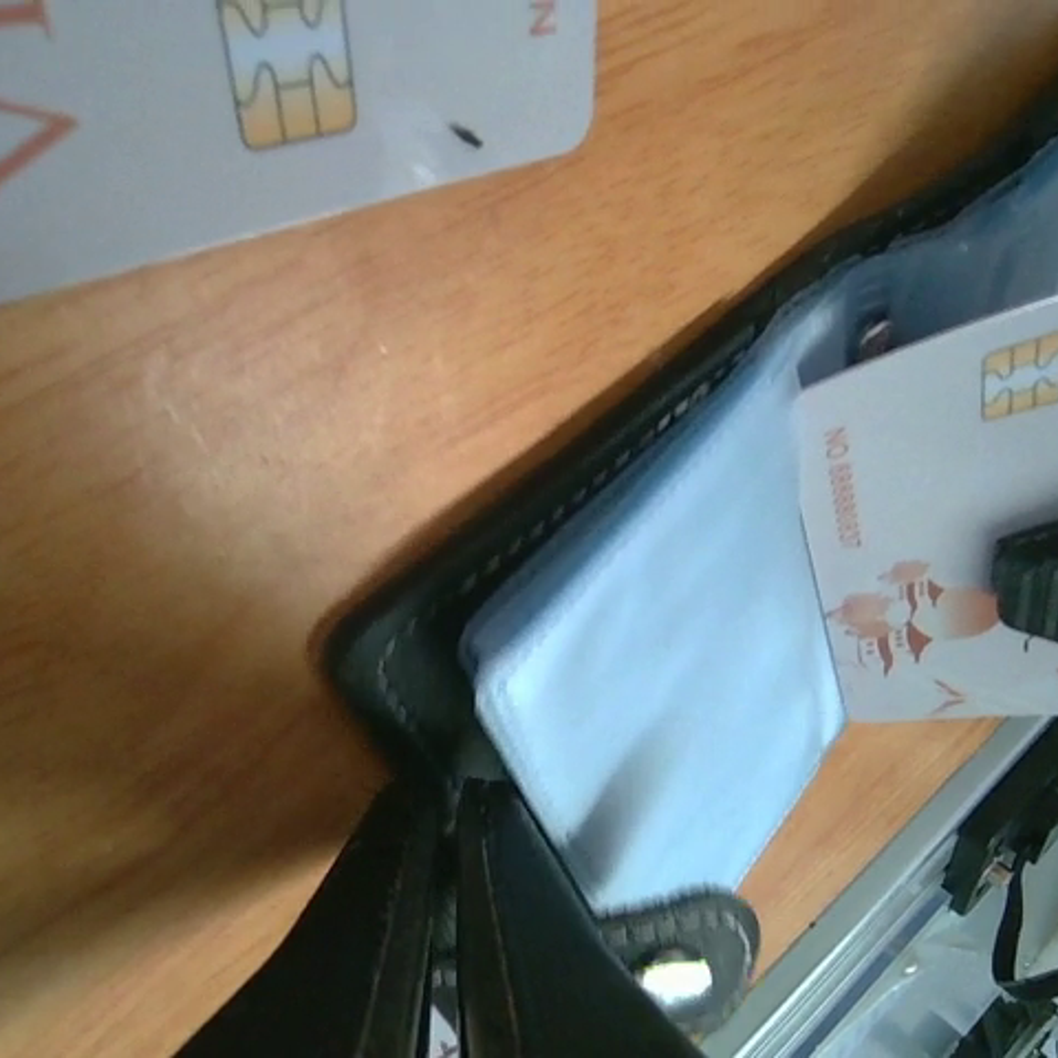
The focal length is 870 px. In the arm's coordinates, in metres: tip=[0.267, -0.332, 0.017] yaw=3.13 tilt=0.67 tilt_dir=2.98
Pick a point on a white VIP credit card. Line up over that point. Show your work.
White VIP credit card: at (14, 148)
Where the gripper would land: (412, 791)
Gap right in the picture ~ -0.027 m
Gap up in the picture ~ 0.071 m
Picture right, in the arm's axes = (cos(yaw), sin(yaw)) = (cos(3.13), sin(3.13)) = (-1.000, 0.012)
Picture up, in the arm's axes = (-sin(yaw), cos(yaw)) = (-0.012, -1.000)
Move = gap right * picture right + gap up * picture up = -0.027 * (-1.000, 0.012) + 0.071 * (-0.012, -1.000) = (0.026, -0.071) m
Goal = tip + move = (0.267, -0.332) + (0.026, -0.071) = (0.293, -0.403) m
Length of the move = sqrt(0.026**2 + (-0.071)**2) = 0.076 m
Already lined up (within 0.02 m)? 0.076 >= 0.02, so no
